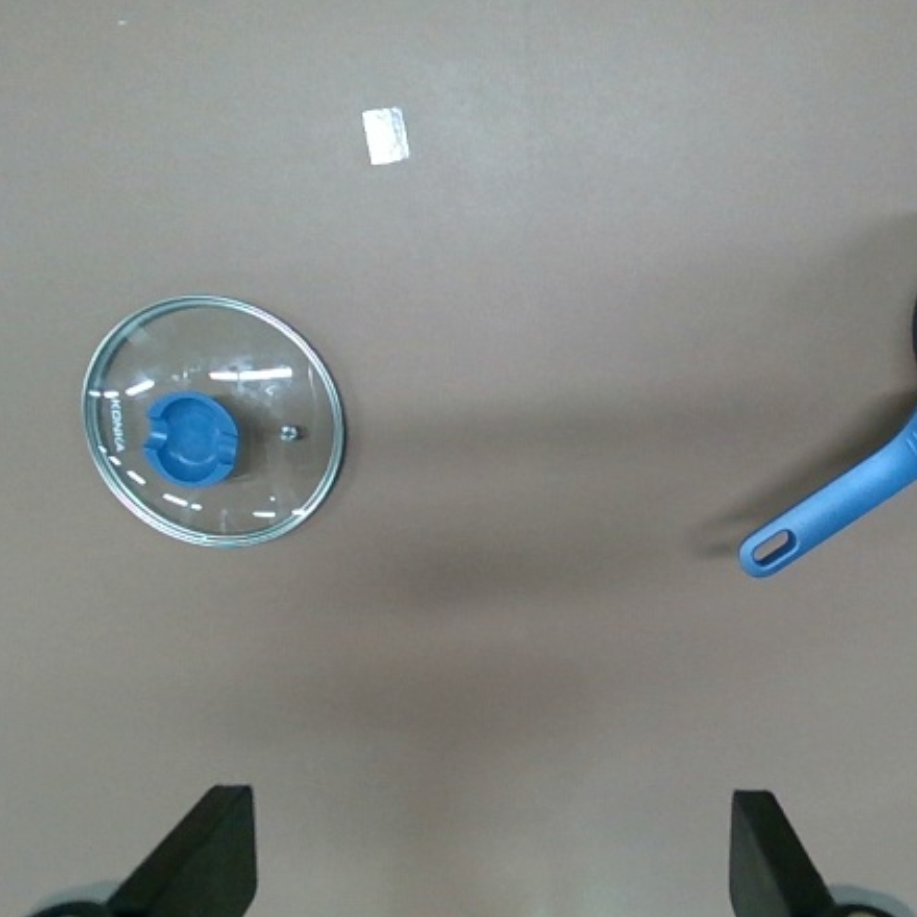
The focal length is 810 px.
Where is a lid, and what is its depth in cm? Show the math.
Pixel: (211, 419)
Endpoints: (84, 420), (342, 420)
Apparent size = 342 − 84 = 258 px
Real size ≈ 17.1 cm
Distance from the camera = focal length × real size / apparent size = 810 × 17.1 / 258 = 53.7 cm
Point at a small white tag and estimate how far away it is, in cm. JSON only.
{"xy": [384, 132], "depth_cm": 49.1}
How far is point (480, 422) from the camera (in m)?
0.548
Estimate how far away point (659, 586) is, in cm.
59.1
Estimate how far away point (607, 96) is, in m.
0.492
